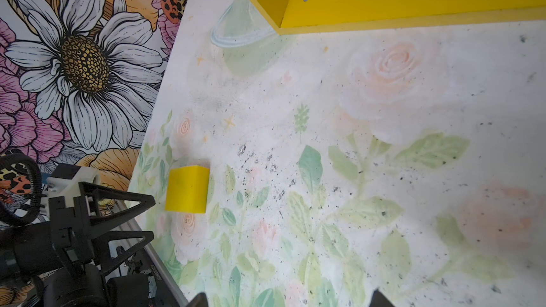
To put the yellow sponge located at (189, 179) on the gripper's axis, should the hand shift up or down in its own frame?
down
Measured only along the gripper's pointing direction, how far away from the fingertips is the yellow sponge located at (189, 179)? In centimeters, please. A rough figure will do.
~24cm
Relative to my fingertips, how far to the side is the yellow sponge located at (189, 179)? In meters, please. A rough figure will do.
left 0.15m
